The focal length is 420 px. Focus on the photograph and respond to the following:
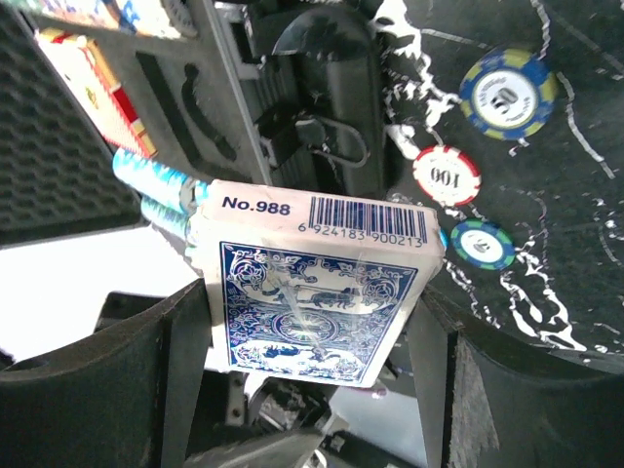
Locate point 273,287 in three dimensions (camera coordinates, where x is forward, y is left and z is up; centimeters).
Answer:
(12.1, 1.1, -1.5)

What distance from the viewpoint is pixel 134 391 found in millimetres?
59

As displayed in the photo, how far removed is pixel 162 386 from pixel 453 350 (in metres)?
0.053

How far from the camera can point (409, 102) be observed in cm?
22.1

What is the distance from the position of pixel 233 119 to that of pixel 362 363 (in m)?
0.154

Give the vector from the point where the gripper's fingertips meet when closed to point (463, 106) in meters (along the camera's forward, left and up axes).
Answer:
(0.047, -0.072, 0.079)

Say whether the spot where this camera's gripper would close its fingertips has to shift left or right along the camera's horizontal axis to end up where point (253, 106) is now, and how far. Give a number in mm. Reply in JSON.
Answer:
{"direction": "left", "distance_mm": 30}

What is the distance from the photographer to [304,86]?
10.18 inches

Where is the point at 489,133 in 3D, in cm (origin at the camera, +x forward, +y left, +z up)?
(19.8, -8.5, 4.8)

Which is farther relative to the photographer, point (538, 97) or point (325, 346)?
point (538, 97)

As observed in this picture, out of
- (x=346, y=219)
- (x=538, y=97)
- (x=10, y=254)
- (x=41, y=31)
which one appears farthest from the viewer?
(x=10, y=254)

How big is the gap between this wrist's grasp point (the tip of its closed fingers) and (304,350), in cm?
2.1

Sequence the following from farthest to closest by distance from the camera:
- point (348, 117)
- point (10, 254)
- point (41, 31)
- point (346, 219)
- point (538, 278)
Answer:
point (10, 254) → point (41, 31) → point (538, 278) → point (348, 117) → point (346, 219)

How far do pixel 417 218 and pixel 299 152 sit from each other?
0.561ft

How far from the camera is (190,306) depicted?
110 millimetres

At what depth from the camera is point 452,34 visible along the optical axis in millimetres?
182

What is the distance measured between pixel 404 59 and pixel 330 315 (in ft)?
0.460

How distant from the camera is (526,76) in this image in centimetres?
16.8

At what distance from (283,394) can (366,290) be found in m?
0.416

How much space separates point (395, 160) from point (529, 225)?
0.085 m

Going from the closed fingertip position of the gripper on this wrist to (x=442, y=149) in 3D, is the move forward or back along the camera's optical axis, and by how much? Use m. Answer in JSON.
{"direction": "forward", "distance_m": 0.077}

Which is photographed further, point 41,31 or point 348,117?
point 41,31

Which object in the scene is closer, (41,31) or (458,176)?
(458,176)

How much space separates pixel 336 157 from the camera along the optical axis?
0.248m

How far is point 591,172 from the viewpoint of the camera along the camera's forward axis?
184 mm

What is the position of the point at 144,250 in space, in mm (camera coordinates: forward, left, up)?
(741, 287, -28)

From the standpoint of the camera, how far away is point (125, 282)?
2.361 ft
